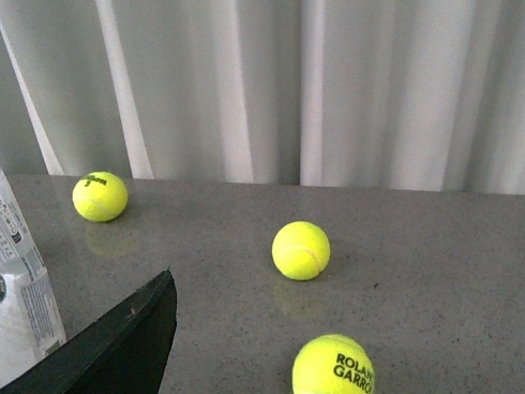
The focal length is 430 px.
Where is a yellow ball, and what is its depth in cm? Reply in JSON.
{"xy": [334, 378], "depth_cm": 32.4}
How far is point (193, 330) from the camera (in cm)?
43.8
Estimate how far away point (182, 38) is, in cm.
61.6
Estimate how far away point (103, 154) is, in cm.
73.1
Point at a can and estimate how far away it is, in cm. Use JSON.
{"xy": [15, 321], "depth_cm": 31.6}
